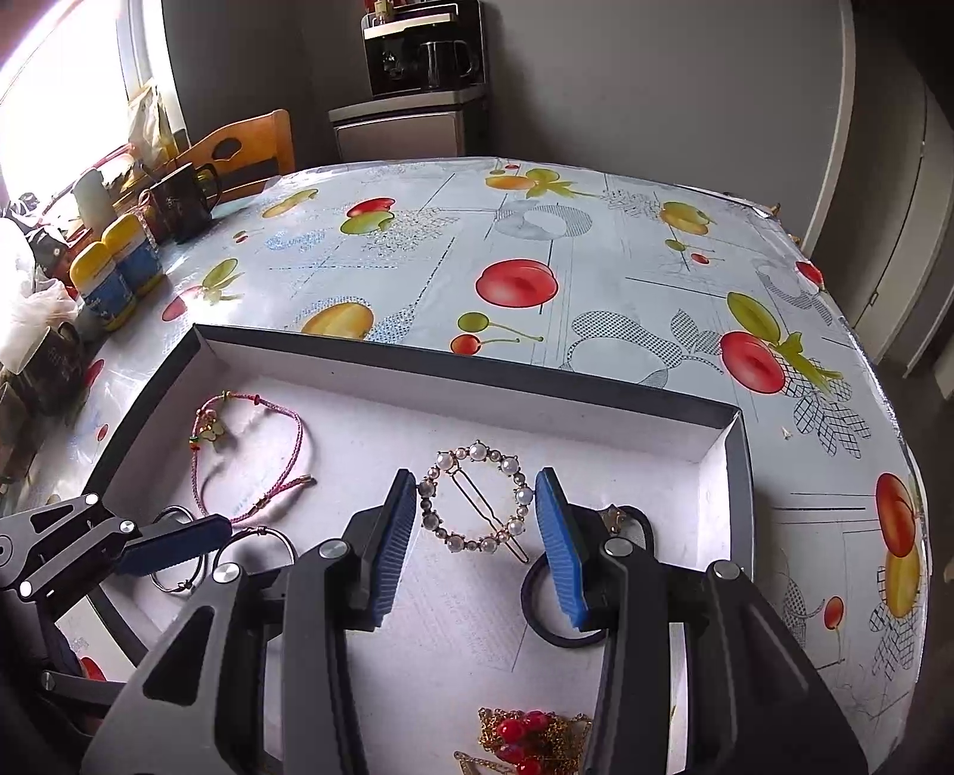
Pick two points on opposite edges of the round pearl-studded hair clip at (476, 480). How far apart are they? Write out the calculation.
Actual span ≈ 4.0 cm
Endpoints: (471, 550), (479, 440)
Span in pixels = √((479 - 471)² + (550 - 440)²) = 110 px
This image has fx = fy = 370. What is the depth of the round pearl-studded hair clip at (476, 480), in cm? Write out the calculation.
Depth = focal length · actual span / span in pixels = 370 · 4.0 / 110 = 13.5 cm
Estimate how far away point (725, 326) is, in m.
0.203
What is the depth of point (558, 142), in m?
1.015
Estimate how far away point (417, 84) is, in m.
0.894
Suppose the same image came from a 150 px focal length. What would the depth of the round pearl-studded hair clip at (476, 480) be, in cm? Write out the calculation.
Depth = focal length · actual span / span in pixels = 150 · 4.0 / 110 = 5.5 cm
